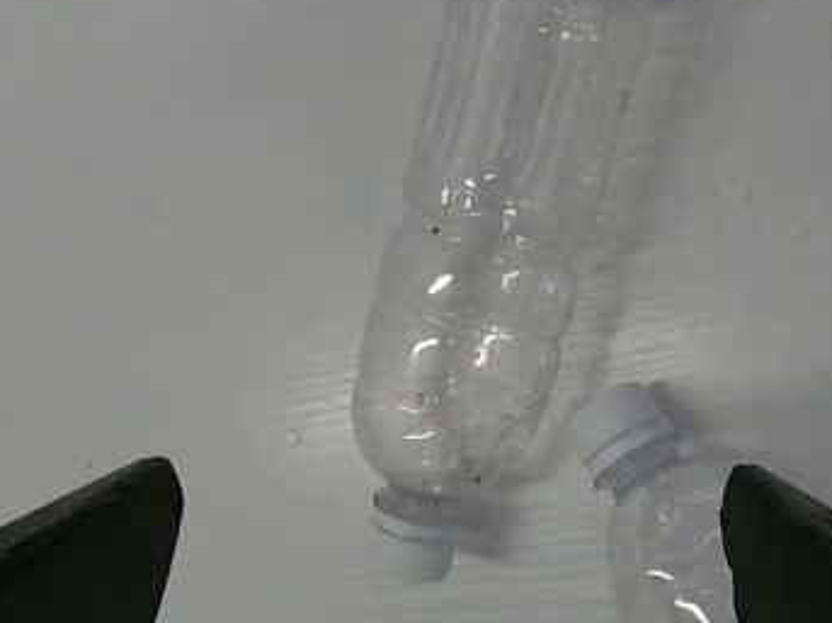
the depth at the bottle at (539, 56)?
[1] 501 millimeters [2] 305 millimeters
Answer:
2
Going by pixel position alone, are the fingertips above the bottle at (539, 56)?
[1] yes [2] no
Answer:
2
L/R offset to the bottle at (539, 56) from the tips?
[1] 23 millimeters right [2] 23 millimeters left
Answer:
1
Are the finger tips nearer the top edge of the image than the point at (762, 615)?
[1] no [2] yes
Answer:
2
